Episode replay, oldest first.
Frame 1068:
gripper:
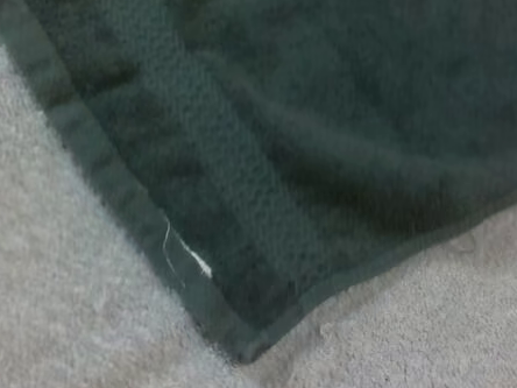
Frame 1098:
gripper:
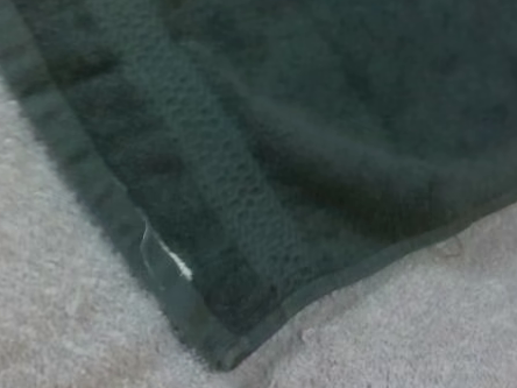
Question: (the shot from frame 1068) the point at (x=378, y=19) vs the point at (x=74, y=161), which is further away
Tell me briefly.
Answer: The point at (x=378, y=19).

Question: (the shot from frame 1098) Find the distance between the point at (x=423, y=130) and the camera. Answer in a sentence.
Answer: The depth is 31.8 centimeters.

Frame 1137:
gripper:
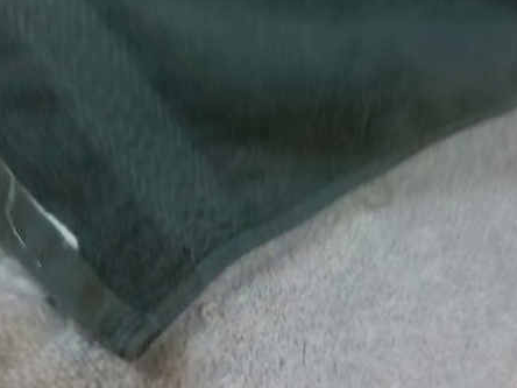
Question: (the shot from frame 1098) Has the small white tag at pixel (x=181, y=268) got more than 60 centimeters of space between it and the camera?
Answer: No

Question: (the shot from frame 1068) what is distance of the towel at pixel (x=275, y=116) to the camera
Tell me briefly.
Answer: Approximately 30.6 centimeters.

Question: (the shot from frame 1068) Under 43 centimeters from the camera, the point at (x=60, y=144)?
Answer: Yes

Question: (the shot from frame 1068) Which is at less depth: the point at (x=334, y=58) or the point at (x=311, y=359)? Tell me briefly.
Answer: The point at (x=311, y=359), it seems.

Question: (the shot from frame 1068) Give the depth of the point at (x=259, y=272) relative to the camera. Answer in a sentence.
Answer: The point at (x=259, y=272) sits about 28.3 centimeters away.

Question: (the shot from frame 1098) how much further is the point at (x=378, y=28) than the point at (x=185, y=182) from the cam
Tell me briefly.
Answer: Looks like 4.8 centimeters.

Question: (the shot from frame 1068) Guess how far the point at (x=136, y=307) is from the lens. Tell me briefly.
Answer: Approximately 26.8 centimeters.

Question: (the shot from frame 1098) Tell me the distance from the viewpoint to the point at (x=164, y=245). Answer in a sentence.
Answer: The point at (x=164, y=245) sits about 26.8 centimeters away.

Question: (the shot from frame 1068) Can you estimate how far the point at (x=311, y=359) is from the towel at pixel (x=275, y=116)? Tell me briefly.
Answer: Looks like 10.3 centimeters.

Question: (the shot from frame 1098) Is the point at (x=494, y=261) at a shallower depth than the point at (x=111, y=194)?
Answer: No

